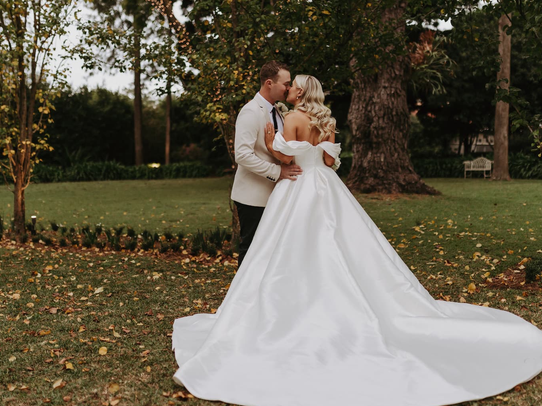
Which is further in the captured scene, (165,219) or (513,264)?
(165,219)

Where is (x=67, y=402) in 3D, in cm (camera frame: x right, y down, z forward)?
(-123, 121, 346)

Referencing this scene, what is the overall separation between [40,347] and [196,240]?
405 centimetres

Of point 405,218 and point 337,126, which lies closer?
point 405,218

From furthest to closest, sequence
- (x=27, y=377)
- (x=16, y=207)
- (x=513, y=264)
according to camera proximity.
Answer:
(x=16, y=207)
(x=513, y=264)
(x=27, y=377)

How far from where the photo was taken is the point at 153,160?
3531 cm

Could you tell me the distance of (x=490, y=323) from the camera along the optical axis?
3943 millimetres

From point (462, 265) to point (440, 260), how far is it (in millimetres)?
388

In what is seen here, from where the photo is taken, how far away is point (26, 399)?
3.54 m

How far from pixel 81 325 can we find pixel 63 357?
0.84 metres

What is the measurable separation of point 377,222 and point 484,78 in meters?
20.8

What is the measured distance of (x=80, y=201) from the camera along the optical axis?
17.8 meters

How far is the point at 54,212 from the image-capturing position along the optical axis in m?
15.0

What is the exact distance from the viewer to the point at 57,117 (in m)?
30.2

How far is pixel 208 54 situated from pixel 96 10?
2271 centimetres

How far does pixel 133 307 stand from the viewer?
5626 mm

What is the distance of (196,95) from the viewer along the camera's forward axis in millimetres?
7411

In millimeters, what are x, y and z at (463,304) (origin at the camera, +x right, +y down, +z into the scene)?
(1642, 863, 4737)

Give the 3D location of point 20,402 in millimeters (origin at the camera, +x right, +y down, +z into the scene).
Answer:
(-1526, 1220, 3507)

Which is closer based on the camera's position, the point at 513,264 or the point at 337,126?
the point at 513,264

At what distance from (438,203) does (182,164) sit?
61.0ft

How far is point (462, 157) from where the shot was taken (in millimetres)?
27594

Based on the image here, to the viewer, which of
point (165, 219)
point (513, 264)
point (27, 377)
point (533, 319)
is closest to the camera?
point (27, 377)
